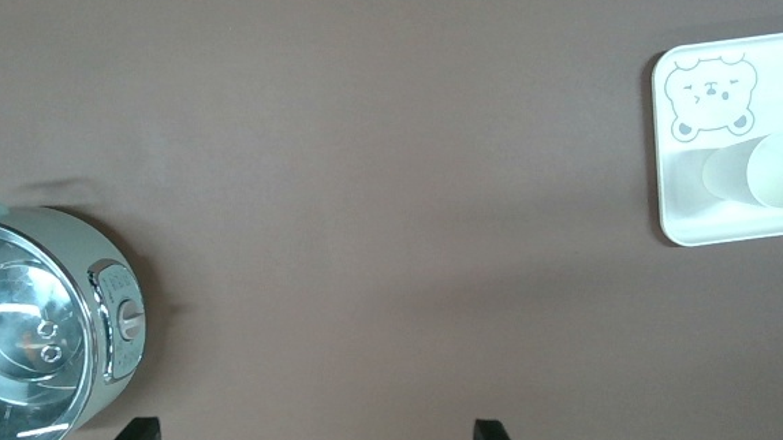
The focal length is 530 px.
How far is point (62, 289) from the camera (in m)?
0.53
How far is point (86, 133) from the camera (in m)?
0.59
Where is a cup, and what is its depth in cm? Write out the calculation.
Position in the image: (742, 172)
Opposite edges: (742, 142), (742, 201)
Size in the image = 201 - 142 = 59 px
Real size ≈ 6.4 cm
Depth = focal length × real size / size in the image = 530 × 6.4 / 59 = 57.5 cm
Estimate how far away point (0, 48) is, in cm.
58.1
